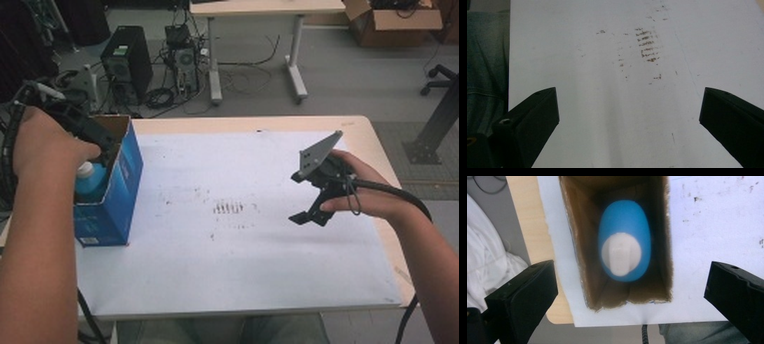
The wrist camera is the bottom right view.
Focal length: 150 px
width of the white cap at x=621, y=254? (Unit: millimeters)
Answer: 31 mm
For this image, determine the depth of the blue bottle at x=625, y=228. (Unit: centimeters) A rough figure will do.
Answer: 13 cm
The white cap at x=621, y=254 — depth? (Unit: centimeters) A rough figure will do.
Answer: 12 cm
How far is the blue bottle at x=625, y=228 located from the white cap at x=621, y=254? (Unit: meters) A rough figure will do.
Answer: 0.03 m
